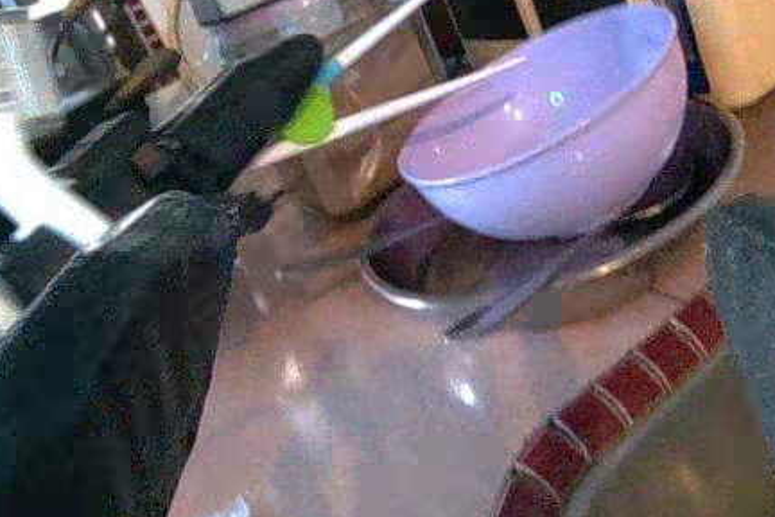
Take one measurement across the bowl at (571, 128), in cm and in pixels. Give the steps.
Physical span: about 12.3 cm
Edge pixels: (446, 216), (683, 51)
Span in pixels = sqrt((683 - 446)^2 + (216 - 51)^2) = 289 px
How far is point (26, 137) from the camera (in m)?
0.213
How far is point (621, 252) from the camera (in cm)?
25.7
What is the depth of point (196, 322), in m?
0.082
